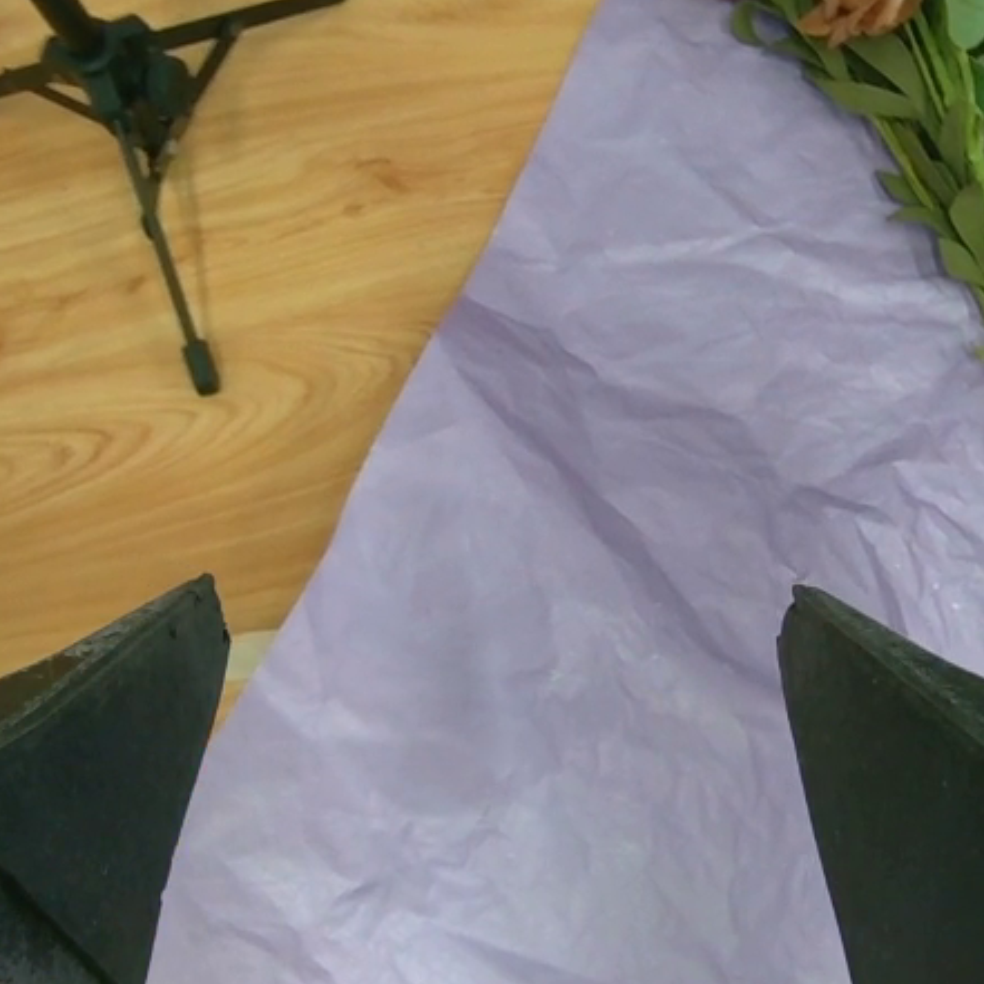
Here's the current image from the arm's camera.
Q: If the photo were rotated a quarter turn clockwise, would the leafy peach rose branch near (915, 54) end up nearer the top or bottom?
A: bottom
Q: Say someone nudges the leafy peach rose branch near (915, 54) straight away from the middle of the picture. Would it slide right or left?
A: right
